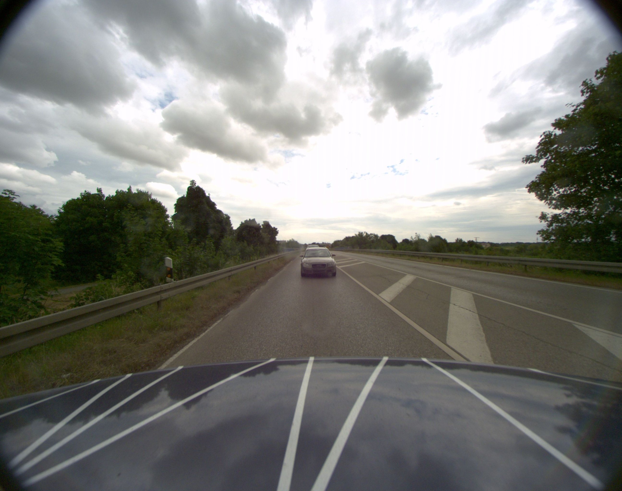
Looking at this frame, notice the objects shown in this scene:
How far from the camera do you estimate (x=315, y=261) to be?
10.7 metres

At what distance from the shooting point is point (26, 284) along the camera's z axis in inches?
158

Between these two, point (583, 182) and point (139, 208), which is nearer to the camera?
point (583, 182)

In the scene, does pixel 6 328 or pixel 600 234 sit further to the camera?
pixel 600 234

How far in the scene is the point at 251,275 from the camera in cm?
1054

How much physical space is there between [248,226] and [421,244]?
29.5m

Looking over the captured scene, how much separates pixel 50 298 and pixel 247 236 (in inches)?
1432

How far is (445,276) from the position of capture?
408 inches

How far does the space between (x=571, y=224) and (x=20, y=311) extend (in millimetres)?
19167

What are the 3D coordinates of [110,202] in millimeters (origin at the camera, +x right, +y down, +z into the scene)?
(-20508, -4559, 22176)

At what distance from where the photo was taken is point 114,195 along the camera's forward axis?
2249 cm

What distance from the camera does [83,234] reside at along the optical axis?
19327 millimetres

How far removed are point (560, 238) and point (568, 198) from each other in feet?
6.25

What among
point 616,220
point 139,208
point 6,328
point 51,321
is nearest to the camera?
point 6,328

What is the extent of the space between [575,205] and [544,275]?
476 cm

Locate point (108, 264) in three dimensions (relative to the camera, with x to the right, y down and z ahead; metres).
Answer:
(-19.03, 1.57, 20.44)

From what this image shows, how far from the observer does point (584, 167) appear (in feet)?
25.0

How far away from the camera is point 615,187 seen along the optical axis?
864cm

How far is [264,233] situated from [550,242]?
40.5 m

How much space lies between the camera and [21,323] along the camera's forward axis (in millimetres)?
3694

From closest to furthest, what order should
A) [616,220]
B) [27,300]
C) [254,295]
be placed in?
[27,300] < [254,295] < [616,220]

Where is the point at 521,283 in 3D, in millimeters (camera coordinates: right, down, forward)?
(7705, 1326, 8051)

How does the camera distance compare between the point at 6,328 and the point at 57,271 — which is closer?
the point at 6,328
